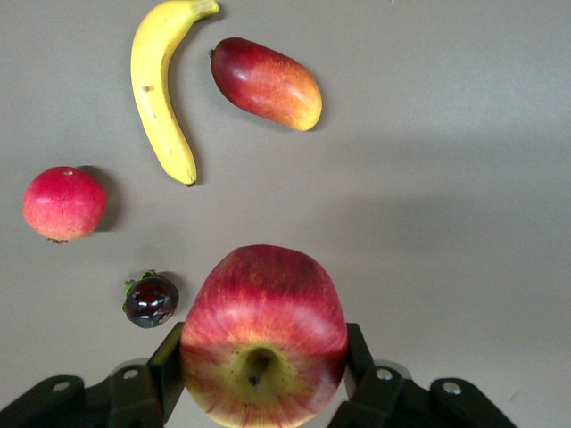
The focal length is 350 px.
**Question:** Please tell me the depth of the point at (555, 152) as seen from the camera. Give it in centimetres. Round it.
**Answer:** Estimated at 39 cm.

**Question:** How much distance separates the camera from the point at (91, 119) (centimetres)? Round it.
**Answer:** Close to 39 cm.

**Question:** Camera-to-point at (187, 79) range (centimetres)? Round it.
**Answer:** About 38 cm.

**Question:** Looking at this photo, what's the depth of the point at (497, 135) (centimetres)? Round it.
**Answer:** Roughly 39 cm.

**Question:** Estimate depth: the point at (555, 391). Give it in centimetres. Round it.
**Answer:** Maybe 47 cm.

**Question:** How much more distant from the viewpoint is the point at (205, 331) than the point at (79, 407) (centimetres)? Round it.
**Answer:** The point at (205, 331) sits 2 cm further back.

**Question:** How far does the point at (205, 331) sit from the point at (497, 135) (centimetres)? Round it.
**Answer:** Best guess: 40 cm.

